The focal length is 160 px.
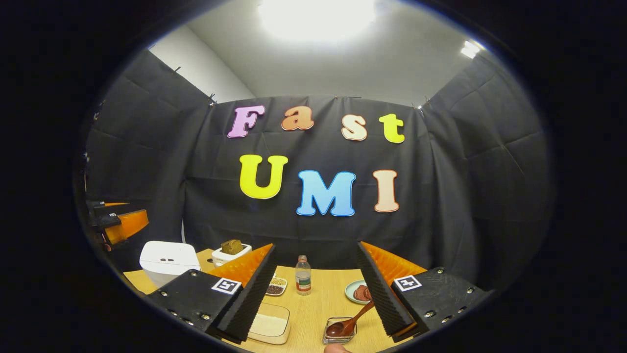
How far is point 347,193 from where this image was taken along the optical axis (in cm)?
96.9

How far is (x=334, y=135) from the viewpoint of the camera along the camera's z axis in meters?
1.08

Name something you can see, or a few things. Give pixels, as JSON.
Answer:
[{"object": "white rice cooker", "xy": [169, 260]}, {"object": "wooden table", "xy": [313, 314]}, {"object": "small glass holder", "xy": [334, 339]}]

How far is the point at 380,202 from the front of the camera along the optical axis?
3.061ft

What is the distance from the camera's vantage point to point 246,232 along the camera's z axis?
0.94 metres

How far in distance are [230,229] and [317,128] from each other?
1.02 meters

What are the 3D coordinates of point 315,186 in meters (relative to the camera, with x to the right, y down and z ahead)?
(0.007, 0.055, 0.993)

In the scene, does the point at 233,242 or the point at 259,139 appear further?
the point at 259,139

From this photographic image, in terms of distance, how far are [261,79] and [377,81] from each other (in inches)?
91.72

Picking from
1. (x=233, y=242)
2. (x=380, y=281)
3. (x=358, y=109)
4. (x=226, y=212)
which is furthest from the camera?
(x=358, y=109)

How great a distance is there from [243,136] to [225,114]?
404 millimetres

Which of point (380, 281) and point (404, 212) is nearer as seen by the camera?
point (380, 281)

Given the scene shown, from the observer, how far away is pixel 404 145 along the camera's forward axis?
40.24 inches

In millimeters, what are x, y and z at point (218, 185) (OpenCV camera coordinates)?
(-696, 56, 1001)

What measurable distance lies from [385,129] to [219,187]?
1.32m

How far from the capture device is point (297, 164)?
3.390 feet

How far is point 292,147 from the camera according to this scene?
1060mm

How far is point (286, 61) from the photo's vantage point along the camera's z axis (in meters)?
2.00
